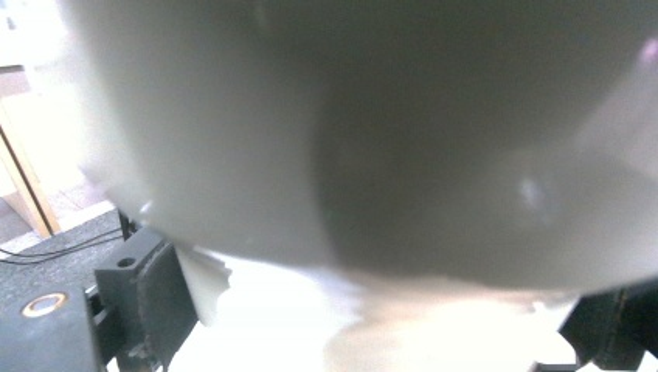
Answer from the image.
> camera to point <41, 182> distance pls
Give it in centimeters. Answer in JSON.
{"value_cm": 126.4}
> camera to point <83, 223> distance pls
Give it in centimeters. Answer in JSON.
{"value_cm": 138.5}
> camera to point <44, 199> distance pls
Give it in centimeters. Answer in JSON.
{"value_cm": 128.8}
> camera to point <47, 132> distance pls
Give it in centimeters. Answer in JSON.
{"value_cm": 120.6}
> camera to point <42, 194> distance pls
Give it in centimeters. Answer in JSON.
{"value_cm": 127.9}
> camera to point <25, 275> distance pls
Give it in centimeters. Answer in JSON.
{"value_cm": 113.6}
